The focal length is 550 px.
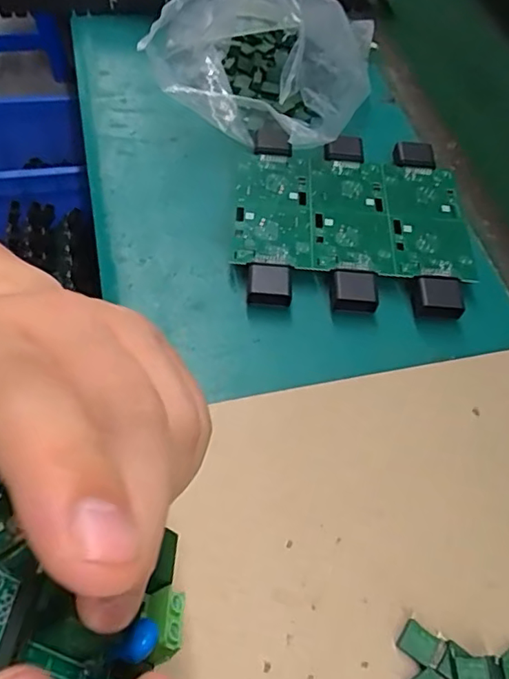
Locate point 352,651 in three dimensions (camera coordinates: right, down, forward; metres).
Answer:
(0.051, 0.162, 0.291)

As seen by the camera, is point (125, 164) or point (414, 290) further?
point (125, 164)

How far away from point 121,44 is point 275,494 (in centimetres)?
48.4

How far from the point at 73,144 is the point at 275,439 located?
1194 millimetres

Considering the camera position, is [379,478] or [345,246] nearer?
[379,478]

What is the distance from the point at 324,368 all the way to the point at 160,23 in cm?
28.4

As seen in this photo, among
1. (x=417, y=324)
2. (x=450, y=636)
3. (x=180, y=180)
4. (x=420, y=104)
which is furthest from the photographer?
(x=420, y=104)

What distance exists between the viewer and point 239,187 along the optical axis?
1.413 feet

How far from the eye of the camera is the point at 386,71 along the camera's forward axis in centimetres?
56.2

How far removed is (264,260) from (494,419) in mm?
188

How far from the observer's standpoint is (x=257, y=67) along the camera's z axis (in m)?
0.510

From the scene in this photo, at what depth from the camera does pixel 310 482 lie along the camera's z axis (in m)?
0.333

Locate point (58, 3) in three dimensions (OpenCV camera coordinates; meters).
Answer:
(-0.204, -0.351, 0.559)

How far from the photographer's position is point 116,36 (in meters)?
0.568

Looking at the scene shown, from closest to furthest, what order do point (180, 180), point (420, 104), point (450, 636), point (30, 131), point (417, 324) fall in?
point (450, 636) < point (417, 324) < point (180, 180) < point (420, 104) < point (30, 131)

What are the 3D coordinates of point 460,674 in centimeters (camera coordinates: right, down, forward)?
(10.2, 16.7, 28.1)

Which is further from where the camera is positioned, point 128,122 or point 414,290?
point 128,122

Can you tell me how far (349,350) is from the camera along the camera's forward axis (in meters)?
0.399

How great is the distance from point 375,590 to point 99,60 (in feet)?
1.724

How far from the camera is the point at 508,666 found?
289 mm

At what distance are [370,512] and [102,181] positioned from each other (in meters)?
0.325

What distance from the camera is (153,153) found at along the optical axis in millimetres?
467

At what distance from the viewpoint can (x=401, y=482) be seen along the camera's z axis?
13.32 inches
